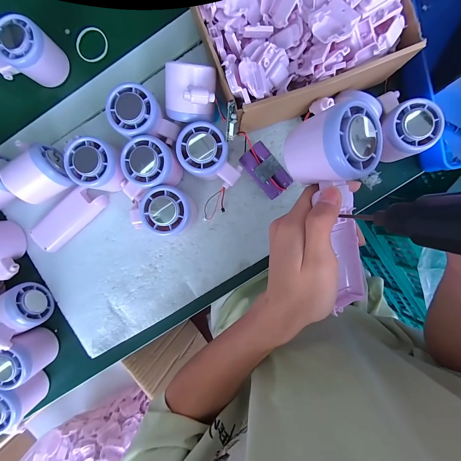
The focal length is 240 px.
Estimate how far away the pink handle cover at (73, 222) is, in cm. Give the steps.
Opposite edges: (43, 250), (104, 194)
Physical size ~ 10.9 cm
Apparent size = sqrt((104 - 43)**2 + (250 - 194)**2) = 83 px
Depth = focal length * physical size / apparent size = 240 * 10.9 / 83 = 31.5 cm
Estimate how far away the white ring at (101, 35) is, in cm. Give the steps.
Opposite edges: (92, 26), (92, 63)
Physical size ~ 5.0 cm
Apparent size = 63 - 26 = 37 px
Depth = focal length * physical size / apparent size = 240 * 5.0 / 37 = 32.4 cm
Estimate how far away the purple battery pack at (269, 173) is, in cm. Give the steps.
Opposite edges: (249, 149), (283, 190)
Physical size ~ 6.7 cm
Apparent size = sqrt((283 - 249)**2 + (190 - 149)**2) = 53 px
Depth = focal length * physical size / apparent size = 240 * 6.7 / 53 = 30.3 cm
